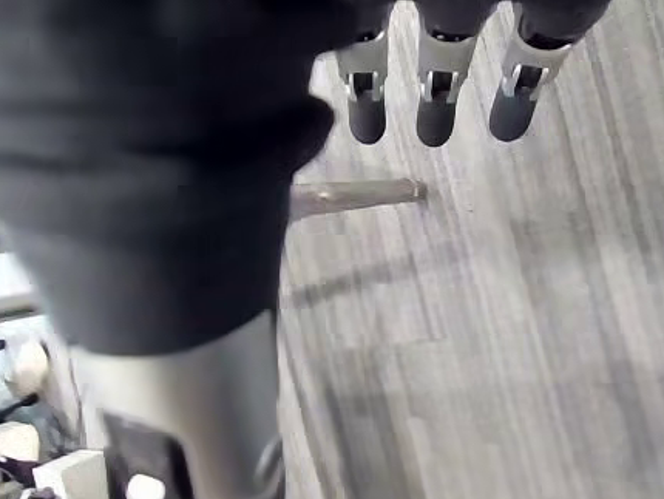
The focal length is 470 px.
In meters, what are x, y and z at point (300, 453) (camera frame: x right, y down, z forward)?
(-0.062, 0.411, 0.971)

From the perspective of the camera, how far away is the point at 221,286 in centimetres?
7.0

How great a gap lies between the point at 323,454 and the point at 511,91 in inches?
35.68

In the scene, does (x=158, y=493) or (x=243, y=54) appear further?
(x=158, y=493)

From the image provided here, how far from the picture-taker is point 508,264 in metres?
0.629

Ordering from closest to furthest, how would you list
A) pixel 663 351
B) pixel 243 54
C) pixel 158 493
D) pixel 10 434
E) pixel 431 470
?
1. pixel 243 54
2. pixel 158 493
3. pixel 663 351
4. pixel 431 470
5. pixel 10 434

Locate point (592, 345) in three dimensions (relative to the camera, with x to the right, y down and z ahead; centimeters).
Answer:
(32.7, 12.0, 57.2)

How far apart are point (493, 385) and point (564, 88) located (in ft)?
1.363

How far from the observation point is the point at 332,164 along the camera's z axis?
32.23 inches

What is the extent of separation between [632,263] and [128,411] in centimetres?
59.0

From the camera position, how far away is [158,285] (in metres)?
0.066

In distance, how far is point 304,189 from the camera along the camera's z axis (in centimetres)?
51.6

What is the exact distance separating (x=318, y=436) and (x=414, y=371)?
11.20 inches

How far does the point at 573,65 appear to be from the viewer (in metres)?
0.531

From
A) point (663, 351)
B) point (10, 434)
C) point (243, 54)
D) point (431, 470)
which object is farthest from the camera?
point (10, 434)

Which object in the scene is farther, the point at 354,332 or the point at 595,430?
the point at 354,332

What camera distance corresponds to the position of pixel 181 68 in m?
0.051

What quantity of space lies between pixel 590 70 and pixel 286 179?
584 mm

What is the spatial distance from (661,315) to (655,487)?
212mm

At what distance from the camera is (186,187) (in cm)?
5.8

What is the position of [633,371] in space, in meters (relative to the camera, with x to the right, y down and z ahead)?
(0.363, 0.147, 0.545)

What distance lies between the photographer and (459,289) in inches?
26.98

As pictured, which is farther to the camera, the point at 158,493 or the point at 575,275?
the point at 575,275
